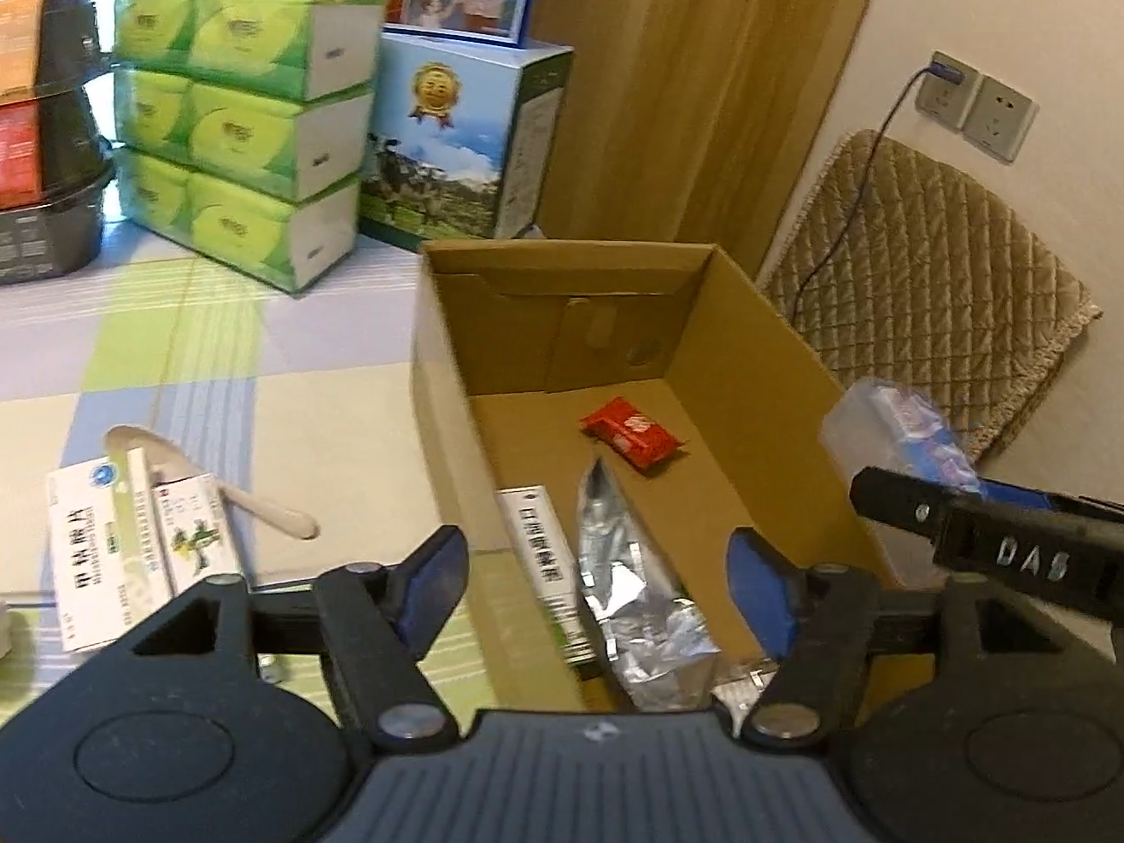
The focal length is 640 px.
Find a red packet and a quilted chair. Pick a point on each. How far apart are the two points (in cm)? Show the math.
Red packet: at (634, 434), depth ≈ 43.4 cm
Quilted chair: at (928, 284), depth ≈ 68.9 cm
Gap across the image ≈ 40.1 cm
Depth gap = 68.9 − 43.4 = 25.5 cm
Distance = √(gap across the image² + depth gap²) = √(40.1² + 25.5²) = 47.5 cm
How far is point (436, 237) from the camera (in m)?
0.559
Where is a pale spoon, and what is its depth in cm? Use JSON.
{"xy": [272, 512], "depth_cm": 33.3}
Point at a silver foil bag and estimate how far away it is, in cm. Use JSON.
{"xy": [629, 575], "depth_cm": 30.0}
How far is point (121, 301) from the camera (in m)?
0.427
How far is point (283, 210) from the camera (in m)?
0.436
